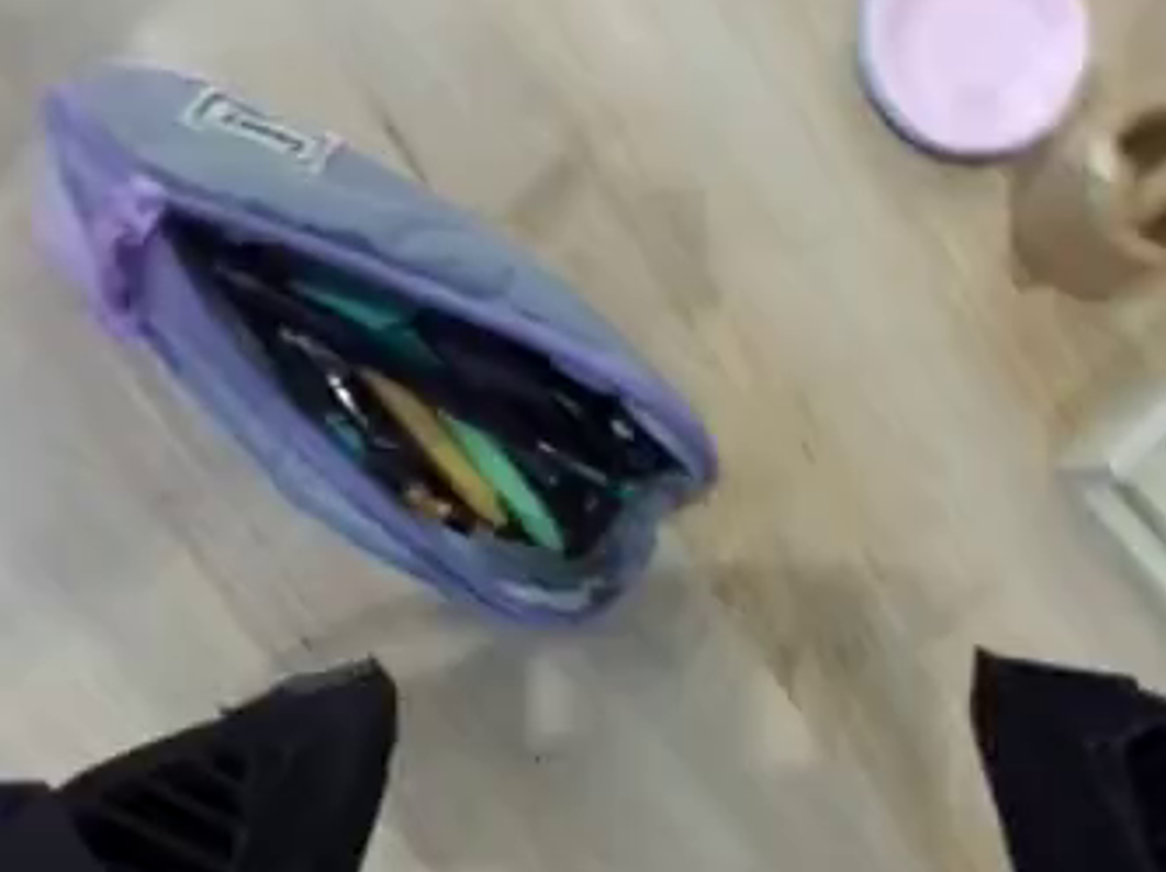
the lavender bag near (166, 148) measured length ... 21.1cm
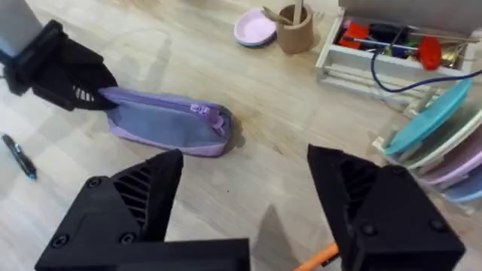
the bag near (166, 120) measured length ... 18.3cm
